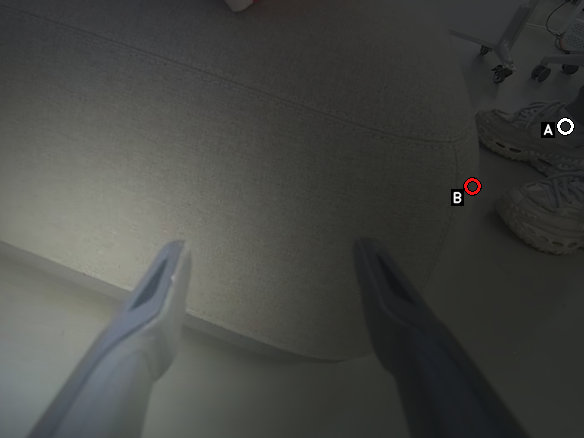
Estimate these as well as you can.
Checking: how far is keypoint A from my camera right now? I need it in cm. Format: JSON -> {"estimate_cm": 96}
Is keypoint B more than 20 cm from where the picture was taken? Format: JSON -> {"estimate": true}
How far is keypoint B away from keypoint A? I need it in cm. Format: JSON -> {"estimate_cm": 84}
